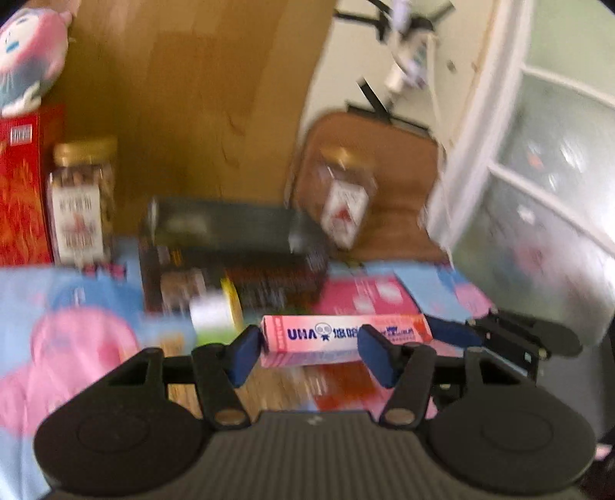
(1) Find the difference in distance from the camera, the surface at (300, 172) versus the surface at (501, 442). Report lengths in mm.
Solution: 444mm.
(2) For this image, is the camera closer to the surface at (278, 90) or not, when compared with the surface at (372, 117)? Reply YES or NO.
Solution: YES.
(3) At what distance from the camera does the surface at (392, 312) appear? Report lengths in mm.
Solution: 376mm.
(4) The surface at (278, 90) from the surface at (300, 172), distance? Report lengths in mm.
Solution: 151mm.
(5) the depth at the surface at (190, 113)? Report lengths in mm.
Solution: 358mm.
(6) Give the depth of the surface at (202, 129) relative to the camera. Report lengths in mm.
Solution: 382mm.
